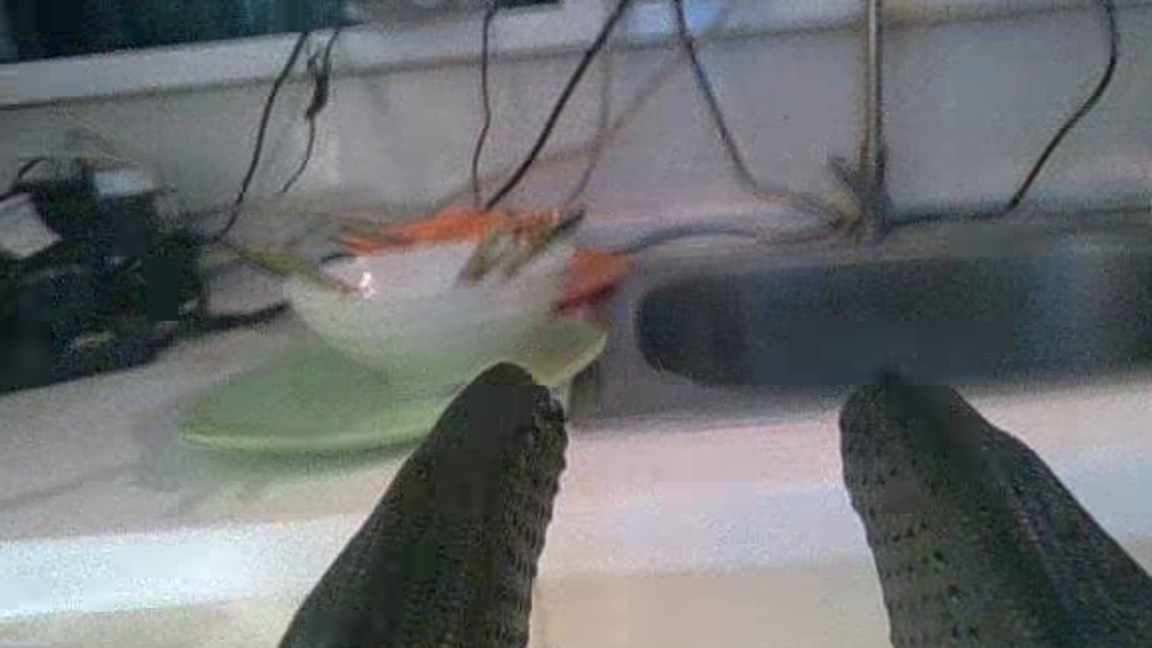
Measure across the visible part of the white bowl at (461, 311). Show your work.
Physical size ≈ 12.4 cm
Edge pixels: (319, 335), (561, 296)
Apparent size = √((561 - 319)² + (335 - 296)²) = 245 px
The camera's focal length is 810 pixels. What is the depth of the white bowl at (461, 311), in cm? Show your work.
Distance = focal length · physical size / apparent size = 810 · 12.4 / 245 = 41.0 cm
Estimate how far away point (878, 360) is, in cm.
74.3
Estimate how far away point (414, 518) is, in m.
0.070
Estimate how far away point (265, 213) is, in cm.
80.1
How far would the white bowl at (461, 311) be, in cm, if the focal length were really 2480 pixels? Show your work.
Distance = focal length · physical size / apparent size = 2480 · 12.4 / 245 = 125.5 cm
